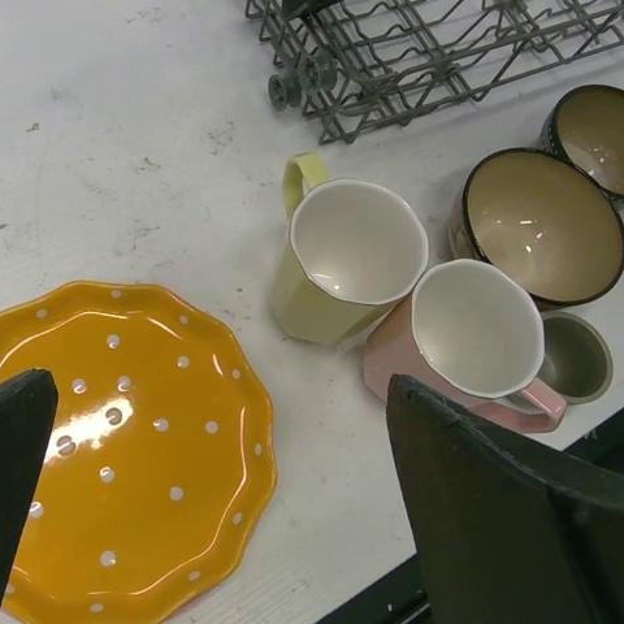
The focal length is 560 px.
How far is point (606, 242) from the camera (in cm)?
42.2
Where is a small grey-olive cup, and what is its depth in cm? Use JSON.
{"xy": [576, 369], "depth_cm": 41.3}
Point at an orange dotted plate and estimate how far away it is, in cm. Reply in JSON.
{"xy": [159, 467], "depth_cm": 33.0}
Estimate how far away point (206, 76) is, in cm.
49.0
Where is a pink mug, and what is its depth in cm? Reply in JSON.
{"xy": [458, 338], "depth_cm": 35.2}
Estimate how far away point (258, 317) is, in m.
0.422
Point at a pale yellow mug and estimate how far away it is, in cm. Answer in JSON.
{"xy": [354, 256], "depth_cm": 35.3}
